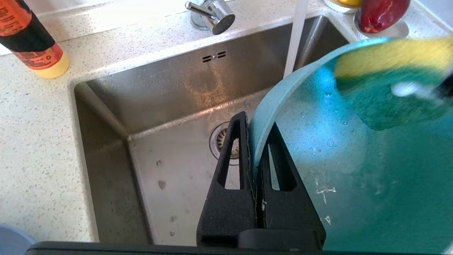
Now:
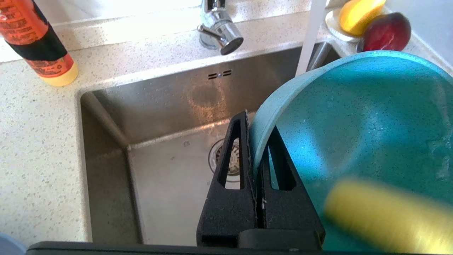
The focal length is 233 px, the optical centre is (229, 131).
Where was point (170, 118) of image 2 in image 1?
[167, 105]
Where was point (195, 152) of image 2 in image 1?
[195, 138]
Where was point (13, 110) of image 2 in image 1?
[7, 105]
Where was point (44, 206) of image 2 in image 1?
[46, 197]
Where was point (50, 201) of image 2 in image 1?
[52, 192]
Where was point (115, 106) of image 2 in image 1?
[110, 95]
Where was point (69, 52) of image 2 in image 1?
[58, 43]
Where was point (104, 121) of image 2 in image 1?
[101, 112]
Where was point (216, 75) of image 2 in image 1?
[210, 57]
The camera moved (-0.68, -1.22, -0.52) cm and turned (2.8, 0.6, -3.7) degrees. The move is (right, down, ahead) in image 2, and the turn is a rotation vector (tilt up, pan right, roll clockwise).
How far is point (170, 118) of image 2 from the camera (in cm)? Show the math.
Match in image 1: (167, 105)
Lens distortion: small
With the camera's turn undone = (167, 105) rotated by (-2.8, -0.6, 3.7) degrees = (166, 112)
Shift in y = 112 - 118 = -6 px, too small to triangulate
Depth ≈ 53.7 cm
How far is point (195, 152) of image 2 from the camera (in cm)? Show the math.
Match in image 1: (195, 138)
Lens distortion: small
With the camera's turn undone = (195, 138) rotated by (-2.8, -0.6, 3.7) degrees = (192, 147)
Shift in y = 147 - 152 = -5 px, too small to triangulate
Depth ≈ 58.9 cm
